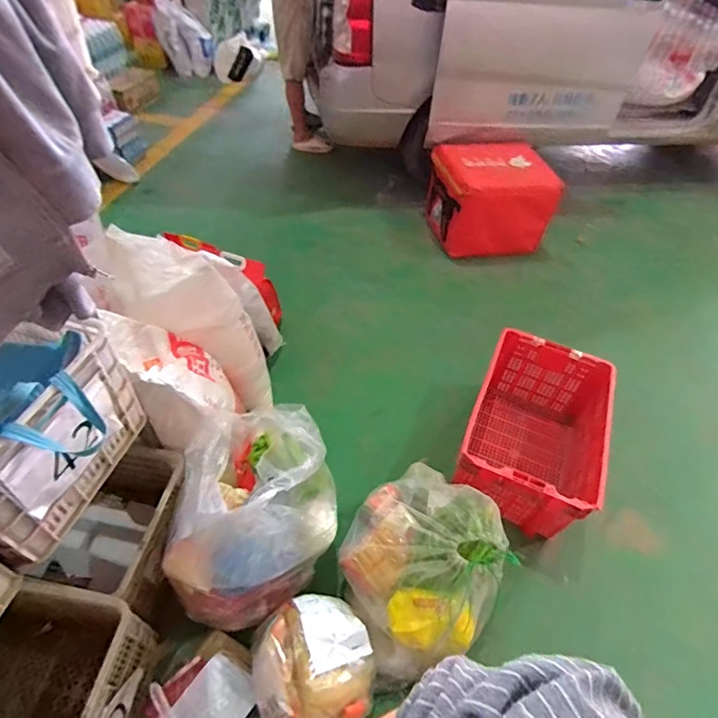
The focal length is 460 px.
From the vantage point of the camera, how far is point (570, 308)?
2199mm

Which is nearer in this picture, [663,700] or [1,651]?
[1,651]

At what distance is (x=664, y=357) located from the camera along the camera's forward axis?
207.2 cm

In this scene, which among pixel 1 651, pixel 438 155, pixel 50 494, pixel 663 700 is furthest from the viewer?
pixel 438 155

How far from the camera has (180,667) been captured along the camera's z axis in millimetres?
1124

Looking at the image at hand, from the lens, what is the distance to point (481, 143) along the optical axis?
7.450 feet

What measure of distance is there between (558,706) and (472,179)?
7.118 ft

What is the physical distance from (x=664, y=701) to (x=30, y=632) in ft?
6.152

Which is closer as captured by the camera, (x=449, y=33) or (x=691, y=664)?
(x=691, y=664)

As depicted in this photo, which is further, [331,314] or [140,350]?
[331,314]

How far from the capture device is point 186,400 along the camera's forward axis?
3.681ft

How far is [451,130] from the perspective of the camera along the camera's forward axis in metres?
2.246

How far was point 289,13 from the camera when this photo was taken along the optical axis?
238.1cm

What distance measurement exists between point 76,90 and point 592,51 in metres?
2.511

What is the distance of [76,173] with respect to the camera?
491 mm

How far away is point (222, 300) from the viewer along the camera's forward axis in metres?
1.319

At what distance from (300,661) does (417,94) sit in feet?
7.758

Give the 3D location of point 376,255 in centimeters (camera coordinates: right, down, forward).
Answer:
(9.0, -53.7, 238.7)

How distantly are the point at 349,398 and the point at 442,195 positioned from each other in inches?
47.20

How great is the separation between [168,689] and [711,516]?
1863 mm

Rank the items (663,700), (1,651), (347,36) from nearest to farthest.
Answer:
(1,651)
(663,700)
(347,36)

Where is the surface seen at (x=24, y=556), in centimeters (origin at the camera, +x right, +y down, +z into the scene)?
(-53.4, 31.5, 73.7)

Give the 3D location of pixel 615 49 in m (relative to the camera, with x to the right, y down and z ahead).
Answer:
(1.220, -1.474, 2.200)
